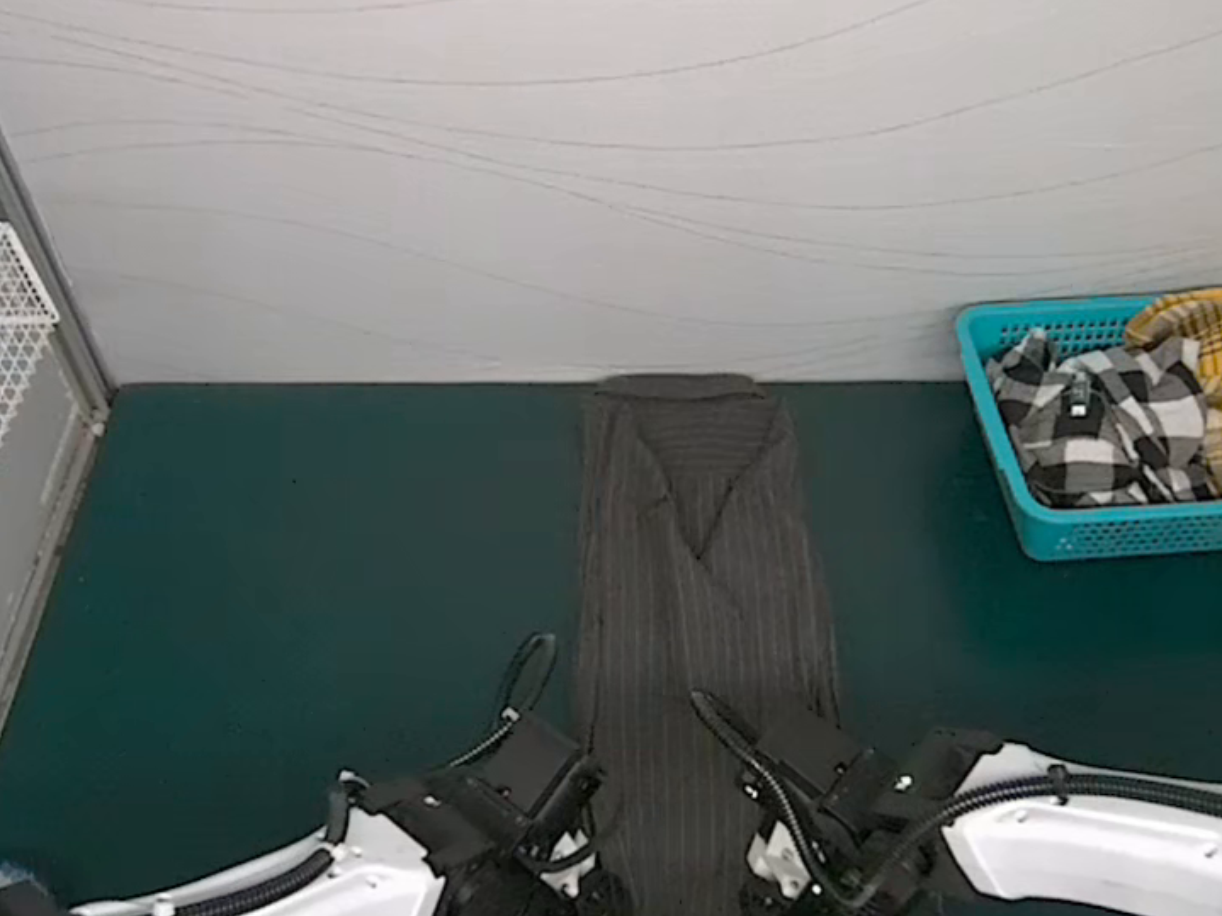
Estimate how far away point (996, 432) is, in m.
1.08
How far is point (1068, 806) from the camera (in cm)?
58.3
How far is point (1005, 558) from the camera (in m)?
1.12
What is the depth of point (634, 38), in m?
0.99
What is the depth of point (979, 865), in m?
0.61
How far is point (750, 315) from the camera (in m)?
1.23
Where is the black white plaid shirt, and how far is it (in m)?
(1091, 429), 1.082 m
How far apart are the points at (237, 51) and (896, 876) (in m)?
0.80
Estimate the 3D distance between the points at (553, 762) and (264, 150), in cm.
63.9
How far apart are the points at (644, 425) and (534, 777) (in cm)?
53.8
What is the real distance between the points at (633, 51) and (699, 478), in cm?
38.0
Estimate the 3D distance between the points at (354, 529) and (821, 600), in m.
0.42
